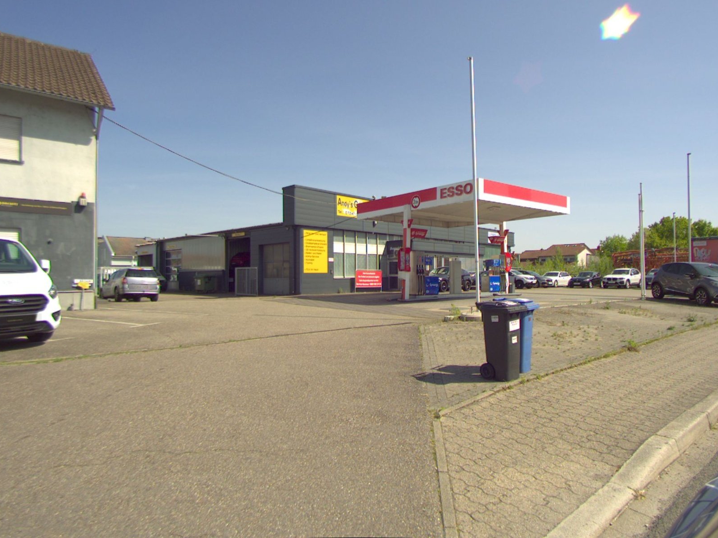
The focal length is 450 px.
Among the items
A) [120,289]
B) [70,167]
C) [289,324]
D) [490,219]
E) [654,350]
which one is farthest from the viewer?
[490,219]

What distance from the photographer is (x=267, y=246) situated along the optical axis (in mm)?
28506

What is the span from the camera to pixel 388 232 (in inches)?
1227

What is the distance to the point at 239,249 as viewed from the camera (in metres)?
40.1

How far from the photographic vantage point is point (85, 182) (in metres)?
14.6

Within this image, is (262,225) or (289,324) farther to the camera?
(262,225)

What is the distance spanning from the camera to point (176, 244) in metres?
37.3

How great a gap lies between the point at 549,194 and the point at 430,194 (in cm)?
572

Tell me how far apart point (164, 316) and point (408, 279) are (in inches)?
419

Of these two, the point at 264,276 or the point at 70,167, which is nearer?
the point at 70,167

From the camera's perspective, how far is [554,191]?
20.6 m

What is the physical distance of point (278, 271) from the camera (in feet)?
91.1

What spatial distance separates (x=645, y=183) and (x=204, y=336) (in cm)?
1834

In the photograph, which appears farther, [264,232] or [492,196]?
[264,232]

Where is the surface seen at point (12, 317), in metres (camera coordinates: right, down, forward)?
(-5.67, 0.77, 7.34)

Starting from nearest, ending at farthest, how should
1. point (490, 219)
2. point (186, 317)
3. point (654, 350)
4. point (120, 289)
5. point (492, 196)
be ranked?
point (654, 350) < point (186, 317) < point (492, 196) < point (120, 289) < point (490, 219)

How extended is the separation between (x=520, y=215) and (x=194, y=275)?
22091 millimetres

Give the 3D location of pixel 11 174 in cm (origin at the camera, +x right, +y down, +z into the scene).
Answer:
(-1044, -274, 1344)

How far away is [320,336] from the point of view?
28.8 ft

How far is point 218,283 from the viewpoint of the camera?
3206cm

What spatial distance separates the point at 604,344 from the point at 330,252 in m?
20.6

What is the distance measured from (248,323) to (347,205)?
18.0m

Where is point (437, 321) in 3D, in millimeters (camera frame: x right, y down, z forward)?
(1973, 1268, 11206)
